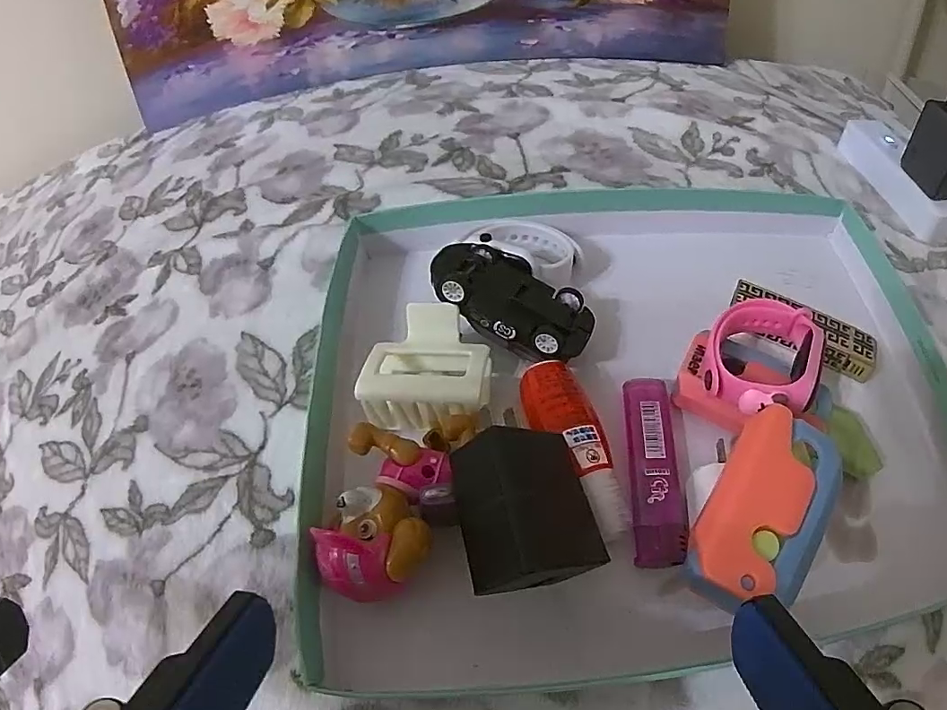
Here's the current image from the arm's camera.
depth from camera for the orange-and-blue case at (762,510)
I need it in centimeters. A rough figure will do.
The camera is 16 centimeters from the orange-and-blue case at (762,510).
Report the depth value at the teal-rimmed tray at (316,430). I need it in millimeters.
Around 215 millimeters.
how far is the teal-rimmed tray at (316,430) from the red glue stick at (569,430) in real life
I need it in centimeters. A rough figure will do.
Close to 10 centimeters.
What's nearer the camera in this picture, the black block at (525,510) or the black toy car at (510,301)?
The black block is nearer the lens.
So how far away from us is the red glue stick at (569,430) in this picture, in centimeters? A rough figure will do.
About 21 centimeters.
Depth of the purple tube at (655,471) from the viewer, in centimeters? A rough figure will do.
It's roughly 21 centimeters from the lens.
